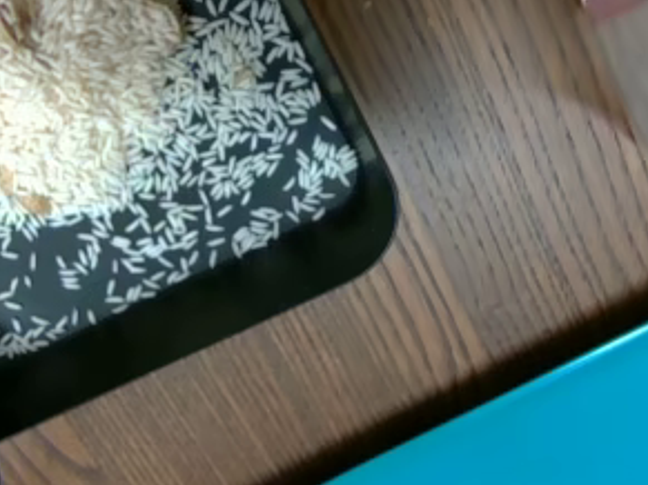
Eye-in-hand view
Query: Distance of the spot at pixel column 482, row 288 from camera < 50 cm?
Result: yep
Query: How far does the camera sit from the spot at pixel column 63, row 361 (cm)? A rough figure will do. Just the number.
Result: 27
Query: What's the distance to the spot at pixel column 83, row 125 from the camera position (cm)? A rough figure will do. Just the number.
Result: 24
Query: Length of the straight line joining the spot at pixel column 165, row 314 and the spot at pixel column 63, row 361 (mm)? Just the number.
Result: 43
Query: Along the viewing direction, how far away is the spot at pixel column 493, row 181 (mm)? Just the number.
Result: 259
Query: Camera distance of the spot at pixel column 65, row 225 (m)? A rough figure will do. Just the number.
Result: 0.26
